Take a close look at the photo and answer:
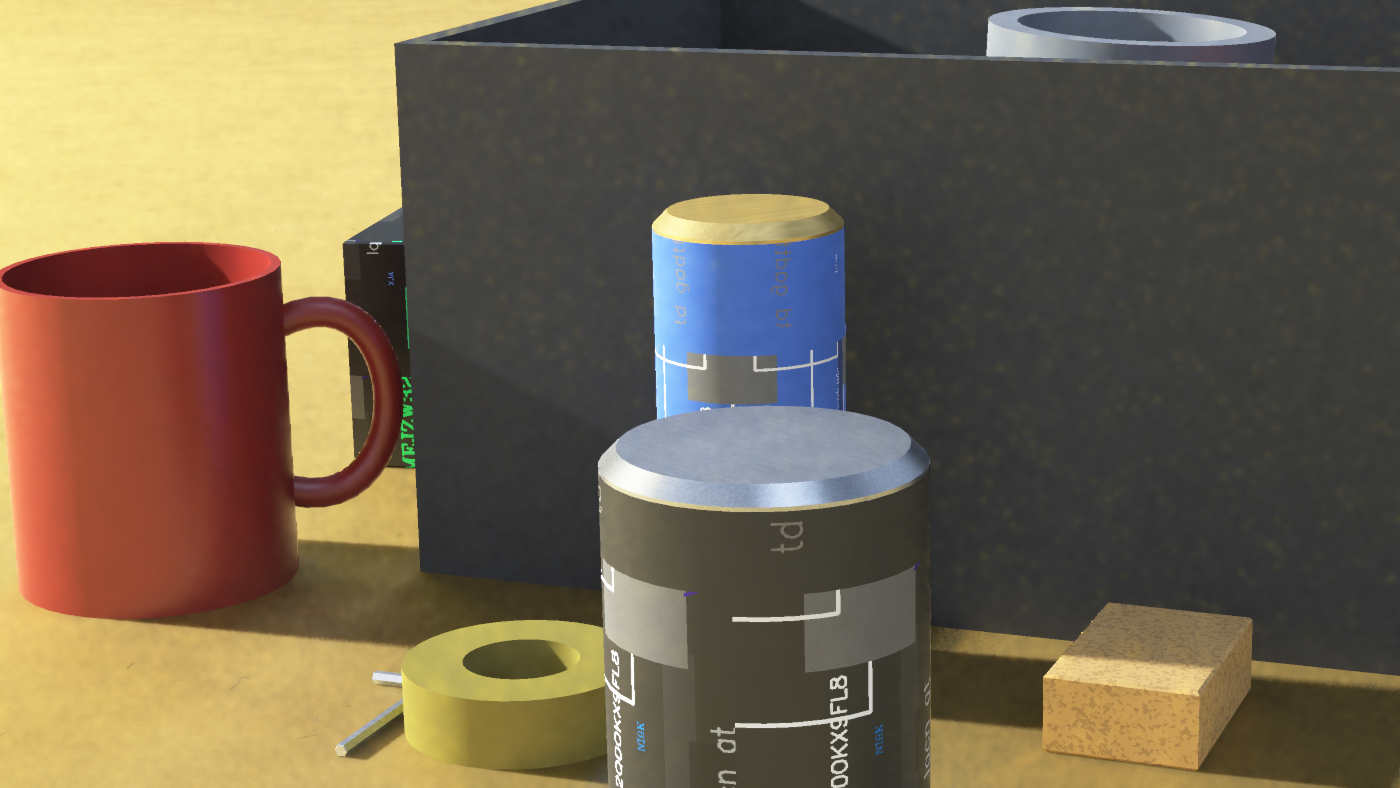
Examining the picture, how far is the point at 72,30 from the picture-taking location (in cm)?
239.0

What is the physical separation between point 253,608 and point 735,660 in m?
0.305

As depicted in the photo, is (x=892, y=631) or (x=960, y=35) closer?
(x=892, y=631)

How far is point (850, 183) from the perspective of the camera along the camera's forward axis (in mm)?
806

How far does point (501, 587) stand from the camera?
2.870 ft

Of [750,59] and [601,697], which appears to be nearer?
[601,697]

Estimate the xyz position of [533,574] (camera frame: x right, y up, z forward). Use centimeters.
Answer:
(-5.3, -5.7, 87.7)

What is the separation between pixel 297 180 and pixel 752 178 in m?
0.845

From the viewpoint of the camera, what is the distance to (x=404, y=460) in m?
1.011

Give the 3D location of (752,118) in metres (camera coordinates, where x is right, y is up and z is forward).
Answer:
(0.015, 0.081, 0.812)

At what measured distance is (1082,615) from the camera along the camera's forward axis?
81.1 centimetres

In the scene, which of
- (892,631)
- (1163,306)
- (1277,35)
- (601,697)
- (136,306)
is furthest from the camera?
(1277,35)

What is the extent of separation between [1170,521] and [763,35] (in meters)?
0.348

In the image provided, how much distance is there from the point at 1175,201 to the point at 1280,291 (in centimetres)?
3.8

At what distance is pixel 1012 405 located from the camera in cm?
80.3

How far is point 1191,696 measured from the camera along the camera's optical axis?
0.710 metres

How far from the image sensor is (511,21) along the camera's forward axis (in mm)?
907
